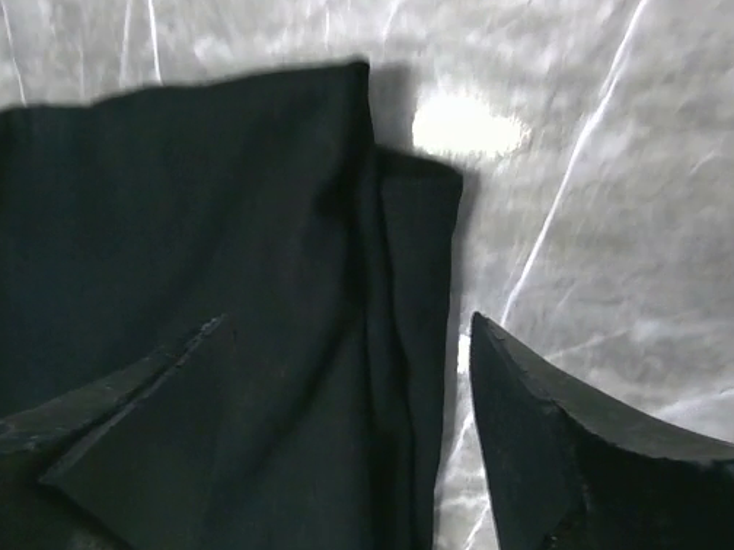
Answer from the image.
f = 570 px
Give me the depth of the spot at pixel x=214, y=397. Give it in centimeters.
13.3 centimeters

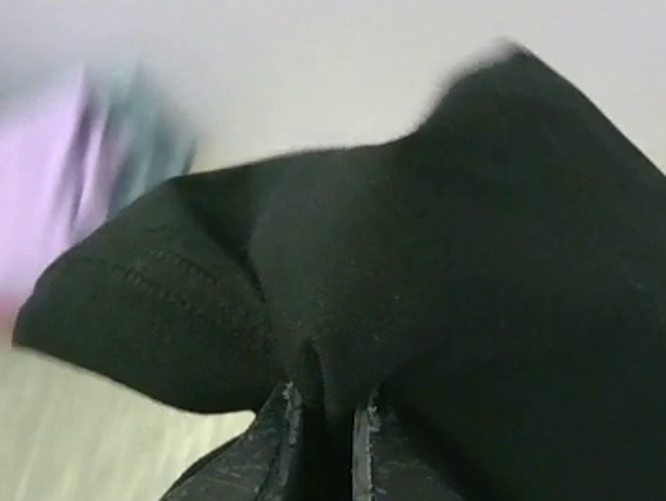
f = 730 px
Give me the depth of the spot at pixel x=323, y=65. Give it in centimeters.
61.9 centimeters

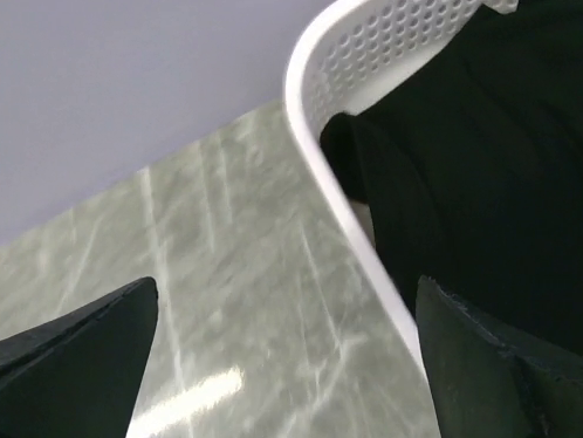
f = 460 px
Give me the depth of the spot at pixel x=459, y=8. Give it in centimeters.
33.4 centimeters

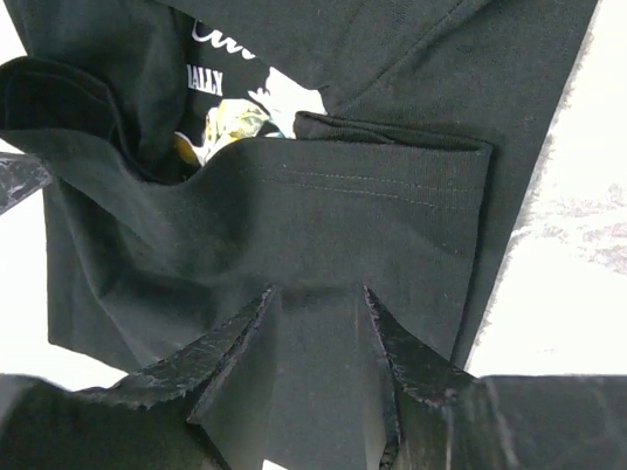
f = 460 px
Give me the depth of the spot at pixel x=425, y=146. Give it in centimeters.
16.8 centimeters

